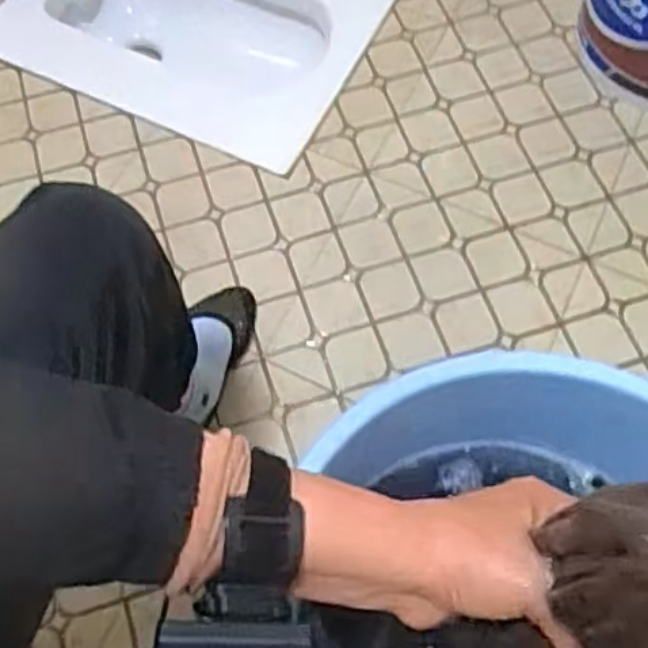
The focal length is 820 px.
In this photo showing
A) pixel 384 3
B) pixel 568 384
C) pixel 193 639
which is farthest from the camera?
pixel 384 3

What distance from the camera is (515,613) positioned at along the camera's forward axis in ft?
1.271

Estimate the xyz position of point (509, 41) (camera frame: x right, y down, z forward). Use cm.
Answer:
(27.4, -42.2, 120.3)

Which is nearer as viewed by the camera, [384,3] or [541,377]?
[541,377]

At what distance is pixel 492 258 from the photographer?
1.058 m

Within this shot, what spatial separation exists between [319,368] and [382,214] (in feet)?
0.754

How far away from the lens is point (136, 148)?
3.656ft

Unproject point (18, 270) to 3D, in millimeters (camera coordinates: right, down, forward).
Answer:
(-192, -34, 503)

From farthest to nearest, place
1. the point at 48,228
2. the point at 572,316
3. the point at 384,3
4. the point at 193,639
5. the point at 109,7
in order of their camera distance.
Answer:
1. the point at 109,7
2. the point at 384,3
3. the point at 572,316
4. the point at 48,228
5. the point at 193,639

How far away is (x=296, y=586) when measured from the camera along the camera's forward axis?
39.1 cm

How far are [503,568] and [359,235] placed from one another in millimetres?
728

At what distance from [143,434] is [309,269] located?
70.0 cm

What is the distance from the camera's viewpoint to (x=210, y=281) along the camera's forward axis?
104.5 centimetres

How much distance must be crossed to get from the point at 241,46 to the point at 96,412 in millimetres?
1088

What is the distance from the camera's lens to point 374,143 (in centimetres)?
113.4

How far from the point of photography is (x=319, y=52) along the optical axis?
1.281 m

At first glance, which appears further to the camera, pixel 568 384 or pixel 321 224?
pixel 321 224

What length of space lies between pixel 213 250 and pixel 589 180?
0.504 metres

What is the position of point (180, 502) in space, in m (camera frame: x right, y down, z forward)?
(-0.062, 0.076, 0.361)

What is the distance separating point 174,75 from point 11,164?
1.014 feet

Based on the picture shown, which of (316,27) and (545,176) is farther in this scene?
(316,27)

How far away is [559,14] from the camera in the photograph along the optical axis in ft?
4.048

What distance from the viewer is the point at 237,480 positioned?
0.373 m
